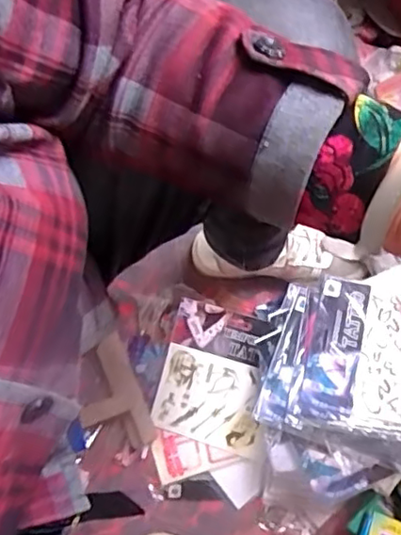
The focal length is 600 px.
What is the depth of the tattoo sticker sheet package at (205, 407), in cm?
76.7
